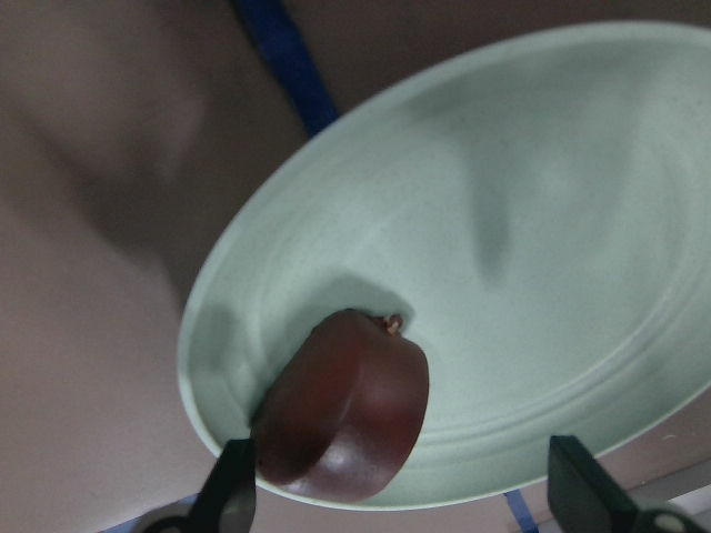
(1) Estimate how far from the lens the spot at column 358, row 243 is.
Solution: 15.0 cm
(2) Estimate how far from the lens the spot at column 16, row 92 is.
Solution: 10.9 cm
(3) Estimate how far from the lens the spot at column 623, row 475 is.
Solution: 31.5 cm
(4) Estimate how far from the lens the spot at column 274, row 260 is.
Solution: 14.5 cm
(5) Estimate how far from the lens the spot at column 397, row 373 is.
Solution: 15.0 cm
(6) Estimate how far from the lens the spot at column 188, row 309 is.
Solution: 12.2 cm
